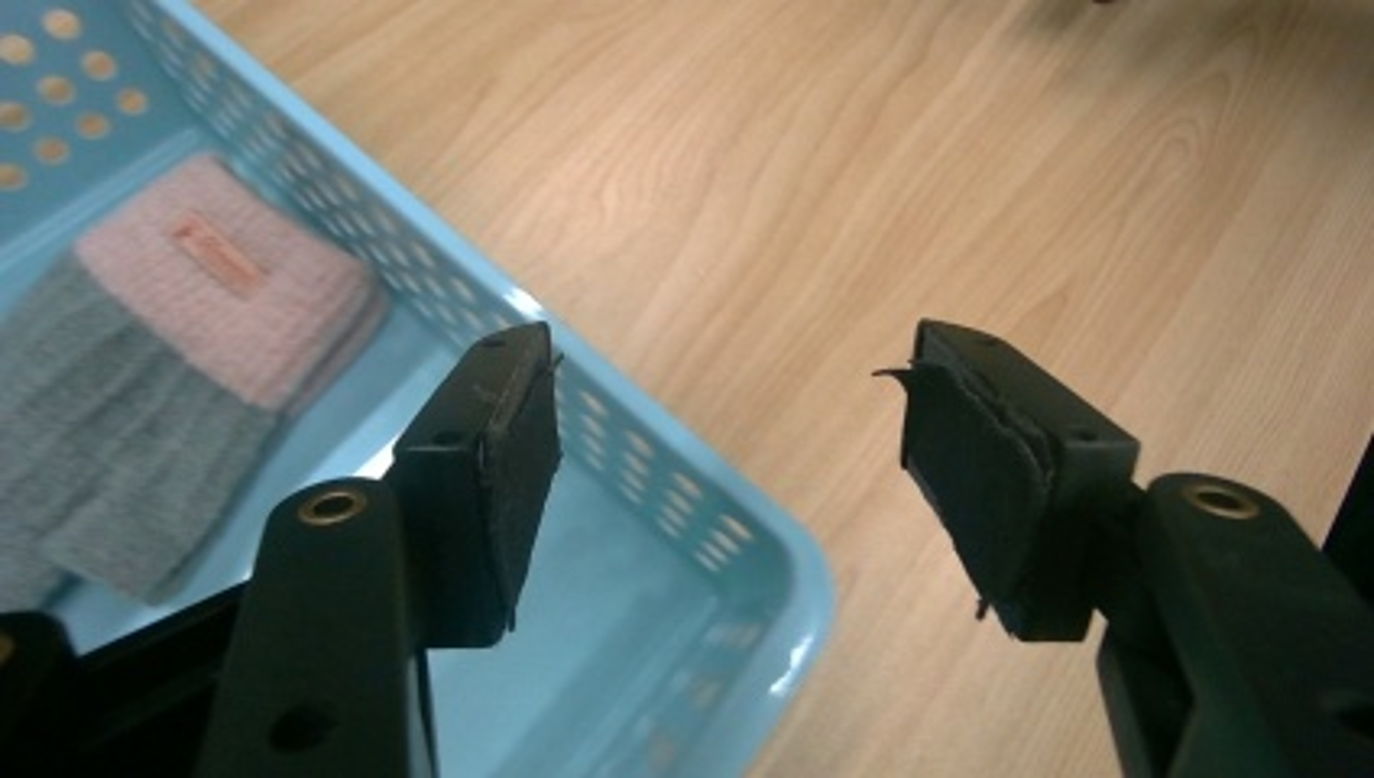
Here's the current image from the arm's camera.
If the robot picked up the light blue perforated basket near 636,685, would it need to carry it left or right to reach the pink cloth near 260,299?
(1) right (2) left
(2) left
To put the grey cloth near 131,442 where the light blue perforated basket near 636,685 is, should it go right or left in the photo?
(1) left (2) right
(2) right
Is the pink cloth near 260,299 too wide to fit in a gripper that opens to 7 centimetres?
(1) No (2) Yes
(1) No
